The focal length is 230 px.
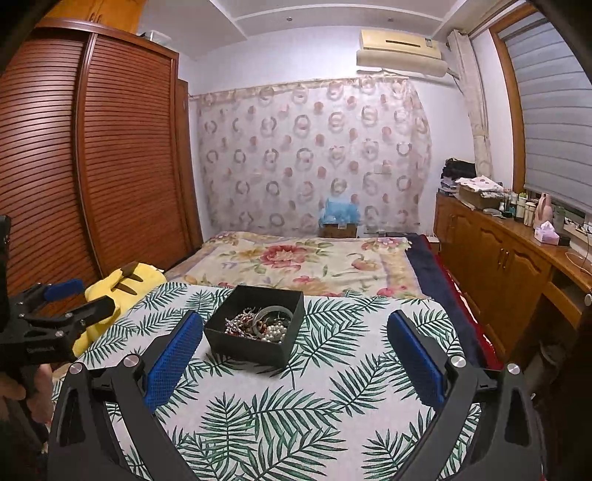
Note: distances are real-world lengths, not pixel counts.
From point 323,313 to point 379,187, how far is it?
1893 millimetres

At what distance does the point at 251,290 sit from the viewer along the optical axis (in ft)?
1.358

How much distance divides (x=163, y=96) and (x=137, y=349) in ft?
4.596

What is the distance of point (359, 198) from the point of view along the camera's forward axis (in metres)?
2.089

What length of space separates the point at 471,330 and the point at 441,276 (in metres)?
0.406

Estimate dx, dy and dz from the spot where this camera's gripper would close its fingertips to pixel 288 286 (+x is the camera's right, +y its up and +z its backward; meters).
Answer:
(-0.030, -0.127, -0.876)

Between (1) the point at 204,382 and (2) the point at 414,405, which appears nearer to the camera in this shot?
(2) the point at 414,405

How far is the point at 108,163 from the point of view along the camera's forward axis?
2.381ft

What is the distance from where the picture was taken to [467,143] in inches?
63.36

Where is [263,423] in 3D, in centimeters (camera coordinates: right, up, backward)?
(-3.8, -21.3, -21.8)

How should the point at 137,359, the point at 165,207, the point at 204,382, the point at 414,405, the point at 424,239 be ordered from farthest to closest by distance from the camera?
the point at 424,239, the point at 165,207, the point at 204,382, the point at 414,405, the point at 137,359

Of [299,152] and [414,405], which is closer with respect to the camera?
[414,405]

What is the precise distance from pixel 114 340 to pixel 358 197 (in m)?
2.125

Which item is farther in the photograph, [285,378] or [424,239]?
[424,239]

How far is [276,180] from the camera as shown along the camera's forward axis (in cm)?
214.8

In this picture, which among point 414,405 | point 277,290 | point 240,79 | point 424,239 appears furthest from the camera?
point 240,79

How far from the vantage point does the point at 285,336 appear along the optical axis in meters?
0.293

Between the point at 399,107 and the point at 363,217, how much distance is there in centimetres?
115.8

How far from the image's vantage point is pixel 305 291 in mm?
975

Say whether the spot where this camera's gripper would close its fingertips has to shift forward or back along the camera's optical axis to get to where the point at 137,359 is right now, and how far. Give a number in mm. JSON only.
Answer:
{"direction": "back", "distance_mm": 67}

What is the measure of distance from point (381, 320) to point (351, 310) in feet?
0.199

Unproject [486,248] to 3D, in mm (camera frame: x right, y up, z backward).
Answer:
(1272, 11, -1115)

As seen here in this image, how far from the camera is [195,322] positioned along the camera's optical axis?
0.334ft

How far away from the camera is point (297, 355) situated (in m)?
0.326

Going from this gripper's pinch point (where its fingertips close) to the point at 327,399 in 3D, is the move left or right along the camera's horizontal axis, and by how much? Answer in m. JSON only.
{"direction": "right", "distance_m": 0.041}

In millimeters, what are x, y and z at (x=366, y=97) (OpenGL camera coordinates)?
(665, 1416, -1698)

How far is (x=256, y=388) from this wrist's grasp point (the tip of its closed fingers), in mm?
216
